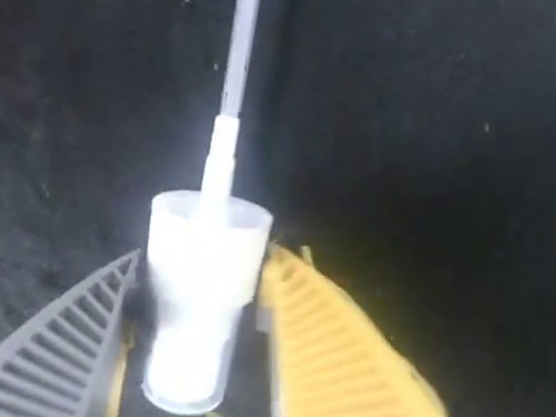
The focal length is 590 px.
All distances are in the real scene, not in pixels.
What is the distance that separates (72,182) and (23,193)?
13mm

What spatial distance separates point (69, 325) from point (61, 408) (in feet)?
0.06

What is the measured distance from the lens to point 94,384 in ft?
0.30

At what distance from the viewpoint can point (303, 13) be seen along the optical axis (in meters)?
0.12

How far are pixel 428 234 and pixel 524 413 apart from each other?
0.147ft

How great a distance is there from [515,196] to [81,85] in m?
0.10

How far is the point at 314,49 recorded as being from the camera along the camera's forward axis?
0.407 feet

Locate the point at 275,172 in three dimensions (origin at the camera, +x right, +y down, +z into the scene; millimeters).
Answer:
(-1, -8, 129)

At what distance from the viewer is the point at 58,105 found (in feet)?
0.43

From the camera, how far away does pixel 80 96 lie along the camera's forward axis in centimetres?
13.0

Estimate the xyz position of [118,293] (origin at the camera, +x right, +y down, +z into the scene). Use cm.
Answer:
(-3.1, 1.6, 11.1)

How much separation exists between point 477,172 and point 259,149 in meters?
0.04

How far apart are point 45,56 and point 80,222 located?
0.04m

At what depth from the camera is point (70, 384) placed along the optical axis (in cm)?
9.0

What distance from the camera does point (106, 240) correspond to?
0.14 m

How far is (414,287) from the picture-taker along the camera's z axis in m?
0.13

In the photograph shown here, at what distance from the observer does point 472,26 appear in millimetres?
118

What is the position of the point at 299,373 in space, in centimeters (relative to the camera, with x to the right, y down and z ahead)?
(0.3, 2.7, 9.8)
